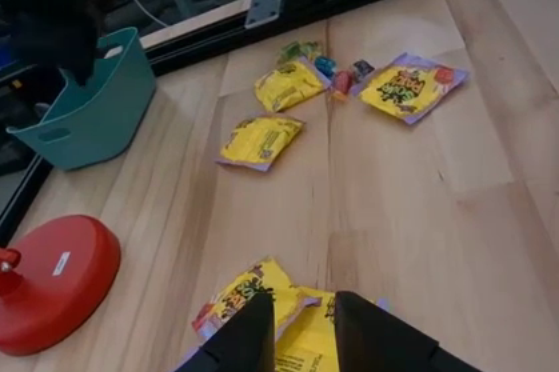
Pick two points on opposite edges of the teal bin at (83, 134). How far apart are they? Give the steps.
Real size ~ 19.2 cm
Edge pixels: (47, 159), (145, 56)
Apparent size = sqrt((145 - 47)**2 + (159 - 56)**2) = 142 px
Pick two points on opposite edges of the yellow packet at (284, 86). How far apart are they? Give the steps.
Real size ~ 7.1 cm
Edge pixels: (259, 99), (317, 71)
Apparent size = sqrt((317 - 259)**2 + (99 - 71)**2) = 64 px
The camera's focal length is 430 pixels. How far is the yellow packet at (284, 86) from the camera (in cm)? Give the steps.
Distance from the camera = focal length * real size / apparent size = 430 * 7.1 / 64 = 47.7 cm
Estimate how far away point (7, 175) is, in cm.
267.4
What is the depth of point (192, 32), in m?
0.656
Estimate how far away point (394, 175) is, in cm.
34.7
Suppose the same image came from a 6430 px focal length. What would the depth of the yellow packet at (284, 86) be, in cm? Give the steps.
Distance from the camera = focal length * real size / apparent size = 6430 * 7.1 / 64 = 713.3 cm
